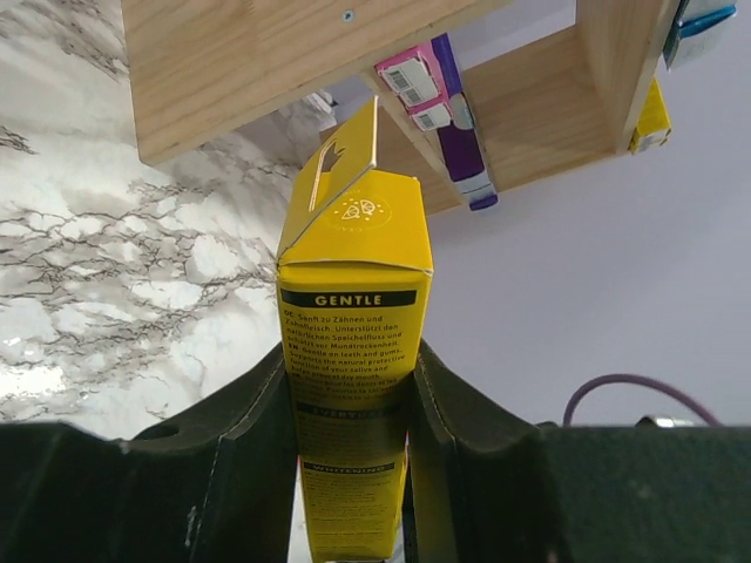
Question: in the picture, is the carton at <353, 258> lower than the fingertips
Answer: no

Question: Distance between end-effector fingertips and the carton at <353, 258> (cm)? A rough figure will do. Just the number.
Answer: 6

